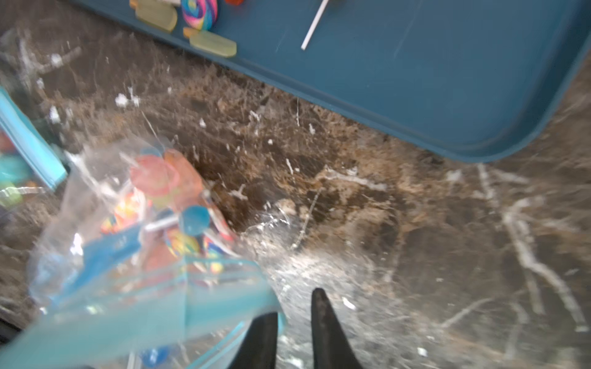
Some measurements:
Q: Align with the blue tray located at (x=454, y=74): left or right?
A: Right.
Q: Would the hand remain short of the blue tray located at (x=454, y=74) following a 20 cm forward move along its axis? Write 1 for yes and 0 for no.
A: 0
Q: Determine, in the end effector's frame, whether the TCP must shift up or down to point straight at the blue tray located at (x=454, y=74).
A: Up.
